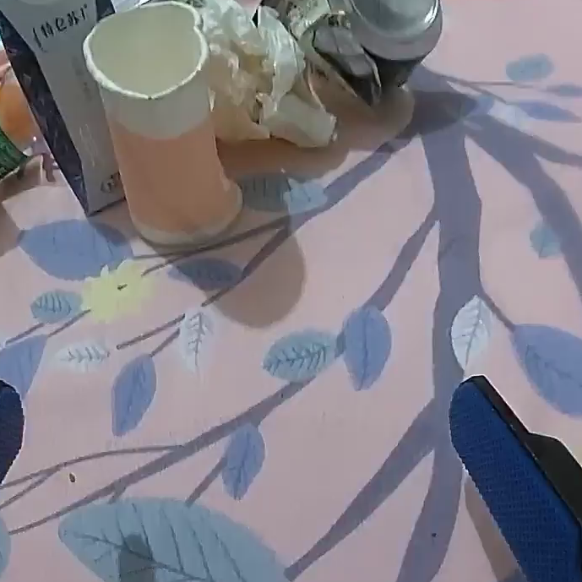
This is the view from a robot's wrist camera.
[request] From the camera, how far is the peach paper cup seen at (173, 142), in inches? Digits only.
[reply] 7
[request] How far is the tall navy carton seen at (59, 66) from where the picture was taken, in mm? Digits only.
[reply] 200
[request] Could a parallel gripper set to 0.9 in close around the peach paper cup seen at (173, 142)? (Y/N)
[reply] N
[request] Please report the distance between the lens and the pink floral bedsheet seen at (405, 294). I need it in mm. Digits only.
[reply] 173
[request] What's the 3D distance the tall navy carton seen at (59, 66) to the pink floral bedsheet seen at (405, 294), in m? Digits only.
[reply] 0.16
